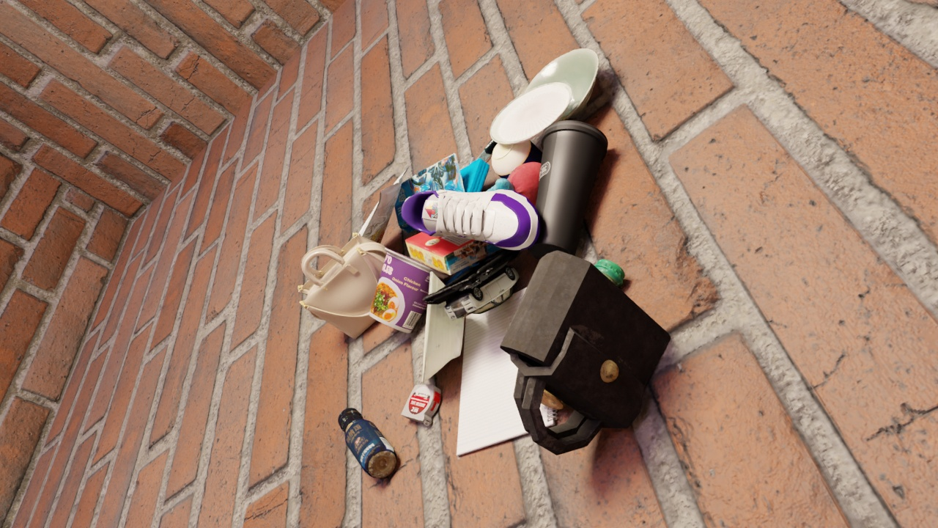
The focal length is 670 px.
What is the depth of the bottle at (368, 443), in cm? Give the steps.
Opposite edges: (341, 412), (391, 475)
True size ≈ 13.2 cm
Apparent size = √((391 - 341)² + (475 - 412)²) = 80 px
Distance = focal length · true size / apparent size = 670 · 13.2 / 80 = 110.5 cm
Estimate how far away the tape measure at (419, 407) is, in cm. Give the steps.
Opposite edges: (432, 384), (415, 421)
True size ≈ 6.5 cm
Apparent size = √((432 - 415)² + (421 - 384)²) = 41 px
Distance = focal length · true size / apparent size = 670 · 6.5 / 41 = 106.2 cm
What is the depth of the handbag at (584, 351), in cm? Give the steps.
Opposite edges: (613, 283), (538, 444)
True size ≈ 20.5 cm
Apparent size = √((613 - 538)² + (444 - 283)²) = 178 px
Distance = focal length · true size / apparent size = 670 · 20.5 / 178 = 77.2 cm
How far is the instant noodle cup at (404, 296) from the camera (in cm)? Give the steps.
Opposite edges: (411, 258), (393, 329)
True size ≈ 12.9 cm
Apparent size = √((411 - 393)² + (329 - 258)²) = 73 px
Distance = focal length · true size / apparent size = 670 · 12.9 / 73 = 118.4 cm
